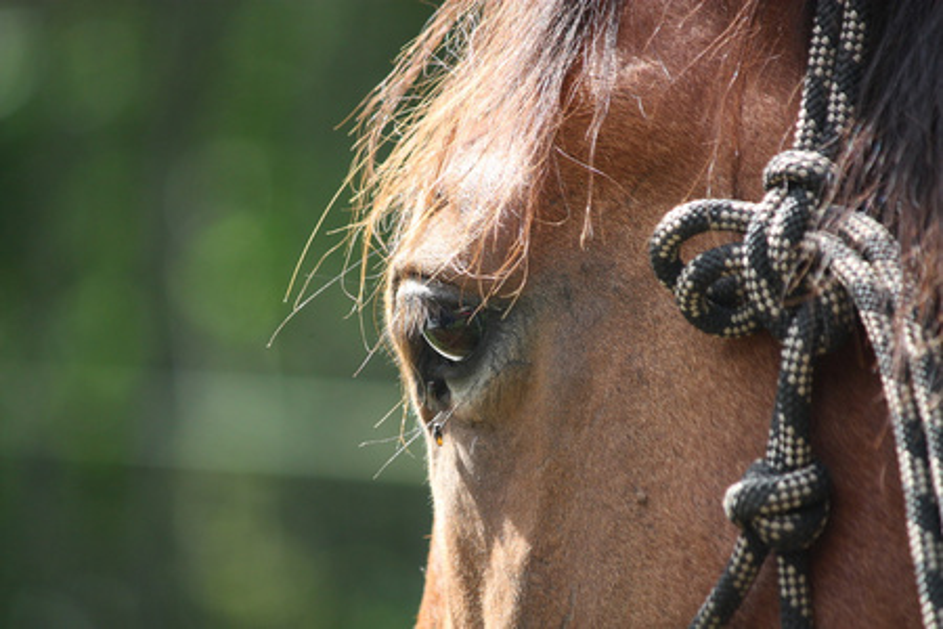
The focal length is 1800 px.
Give me the width of the rope knot at (780, 506), please. I need it in cm. Roughly is fine.

3

